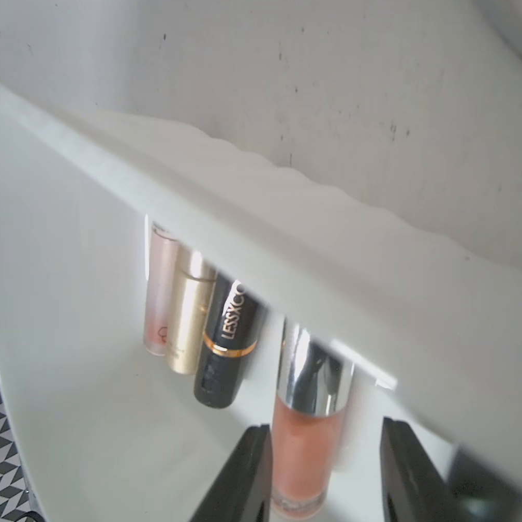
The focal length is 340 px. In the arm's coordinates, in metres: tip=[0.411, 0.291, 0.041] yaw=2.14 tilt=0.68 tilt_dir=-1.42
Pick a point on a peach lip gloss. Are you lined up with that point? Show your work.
Peach lip gloss: at (299, 446)
Spot straight below the gripper: (349, 408)
Gap right in the image ≈ -0.012 m
Gap up in the image ≈ -0.013 m
Image right, in the arm's axes = (cos(yaw), sin(yaw)) = (cos(2.14), sin(2.14)) = (-0.539, 0.842)
Image up, in the arm's axes = (-sin(yaw), cos(yaw)) = (-0.842, -0.539)
Move = gap right · image right + gap up · image up = -0.012 · (-0.539, 0.842) + (-0.013) · (-0.842, -0.539) = (0.017, -0.003) m
Goal = tip + move = (0.411, 0.291) + (0.017, -0.003) = (0.428, 0.288) m
Distance to move = √(0.017² + (-0.003)²) = 0.017 m
Lined up (within 0.02 m)? 0.017 < 0.02, so yes
